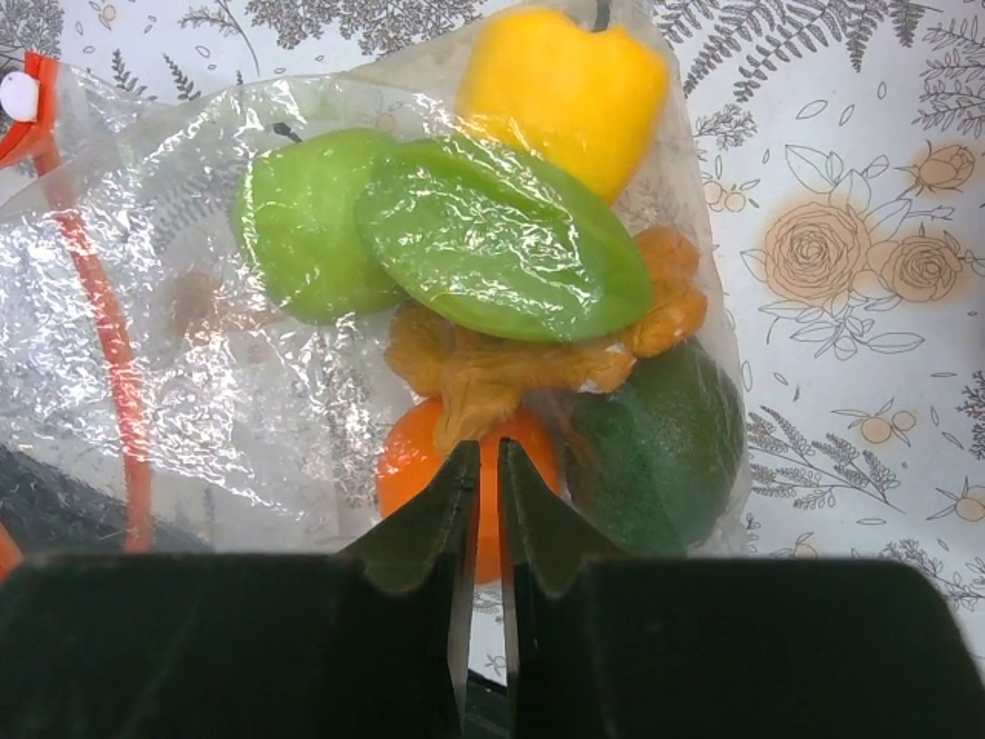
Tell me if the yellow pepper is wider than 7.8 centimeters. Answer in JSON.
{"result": false}
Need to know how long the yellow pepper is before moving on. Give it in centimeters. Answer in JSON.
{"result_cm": 6.6}
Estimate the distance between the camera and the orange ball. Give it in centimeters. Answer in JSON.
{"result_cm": 22.2}
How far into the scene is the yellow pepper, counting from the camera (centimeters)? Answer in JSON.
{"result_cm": 19.1}
